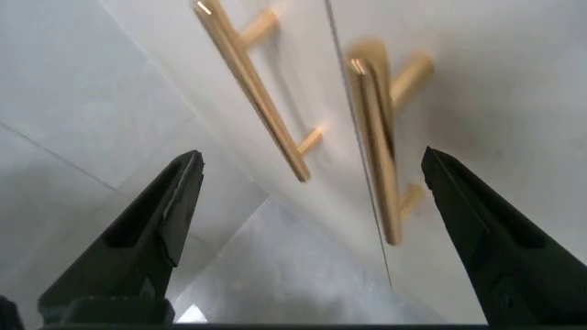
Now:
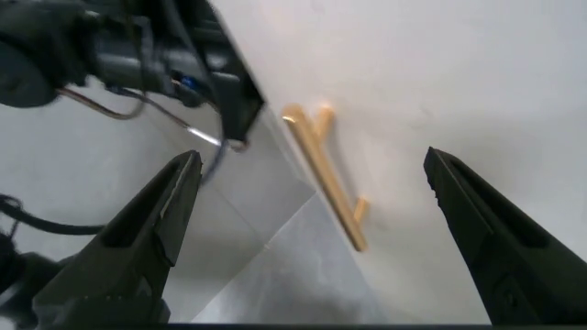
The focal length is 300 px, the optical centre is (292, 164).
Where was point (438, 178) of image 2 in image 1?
on the gripper
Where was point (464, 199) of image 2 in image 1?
on the gripper
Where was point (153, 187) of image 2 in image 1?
on the gripper
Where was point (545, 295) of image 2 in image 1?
on the gripper
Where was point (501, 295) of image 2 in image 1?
on the gripper
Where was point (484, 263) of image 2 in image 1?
on the gripper
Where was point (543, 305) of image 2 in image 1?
on the gripper
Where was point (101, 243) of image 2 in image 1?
on the gripper
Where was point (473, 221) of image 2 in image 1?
on the gripper
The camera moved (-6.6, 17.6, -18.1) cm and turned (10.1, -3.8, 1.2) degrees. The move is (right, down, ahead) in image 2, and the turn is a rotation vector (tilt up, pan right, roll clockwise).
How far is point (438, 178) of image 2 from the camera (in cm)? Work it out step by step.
Match in image 1: it moves with the camera, so can't triangulate
Depth ≈ 11.3 cm
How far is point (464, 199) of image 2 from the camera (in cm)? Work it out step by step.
Match in image 1: it moves with the camera, so can't triangulate
Depth ≈ 9.4 cm
